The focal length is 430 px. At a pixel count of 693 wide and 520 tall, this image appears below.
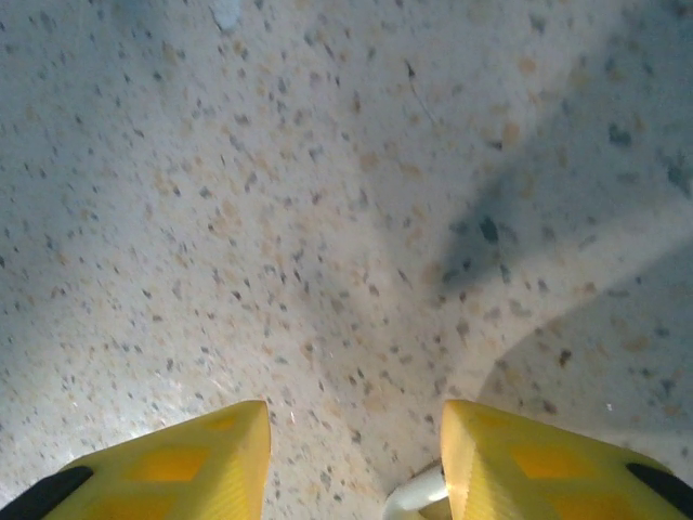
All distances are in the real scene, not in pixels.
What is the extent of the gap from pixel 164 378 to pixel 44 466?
0.09 metres

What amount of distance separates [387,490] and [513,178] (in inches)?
3.21

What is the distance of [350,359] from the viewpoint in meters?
0.10

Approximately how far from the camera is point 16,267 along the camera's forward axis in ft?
0.46

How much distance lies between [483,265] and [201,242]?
69 millimetres

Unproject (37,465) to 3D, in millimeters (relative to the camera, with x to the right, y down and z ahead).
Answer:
(-122, 79, 165)

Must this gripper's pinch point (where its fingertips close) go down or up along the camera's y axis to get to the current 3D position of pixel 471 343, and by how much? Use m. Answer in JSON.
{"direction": "up", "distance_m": 0.018}

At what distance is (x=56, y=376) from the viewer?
0.480 ft

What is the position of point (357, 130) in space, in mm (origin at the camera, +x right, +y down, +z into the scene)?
(2, -28, 87)

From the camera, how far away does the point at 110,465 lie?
64 mm

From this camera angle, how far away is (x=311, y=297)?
0.332 ft

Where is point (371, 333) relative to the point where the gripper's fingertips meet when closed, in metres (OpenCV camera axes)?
(0.004, -0.019, 0.005)

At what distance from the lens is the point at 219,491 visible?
0.06 meters

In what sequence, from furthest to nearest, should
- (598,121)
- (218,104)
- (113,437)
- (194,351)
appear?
(113,437) > (194,351) > (218,104) > (598,121)

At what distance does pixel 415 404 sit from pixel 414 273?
32 millimetres

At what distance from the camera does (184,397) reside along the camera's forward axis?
125 mm

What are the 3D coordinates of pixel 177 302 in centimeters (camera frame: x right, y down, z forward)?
(-4.7, 1.1, 11.7)

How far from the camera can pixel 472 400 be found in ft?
0.30

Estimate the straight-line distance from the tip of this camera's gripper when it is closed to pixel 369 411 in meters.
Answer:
0.01

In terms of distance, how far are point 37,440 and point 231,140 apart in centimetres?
14.7

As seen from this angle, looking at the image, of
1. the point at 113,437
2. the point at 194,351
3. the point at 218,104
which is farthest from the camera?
the point at 113,437

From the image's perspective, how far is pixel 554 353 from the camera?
84 mm

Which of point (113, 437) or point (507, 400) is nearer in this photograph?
point (507, 400)

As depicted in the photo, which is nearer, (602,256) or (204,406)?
(602,256)

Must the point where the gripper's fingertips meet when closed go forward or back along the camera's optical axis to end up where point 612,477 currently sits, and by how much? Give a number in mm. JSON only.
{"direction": "back", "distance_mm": 34}

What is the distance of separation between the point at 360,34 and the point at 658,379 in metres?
0.09
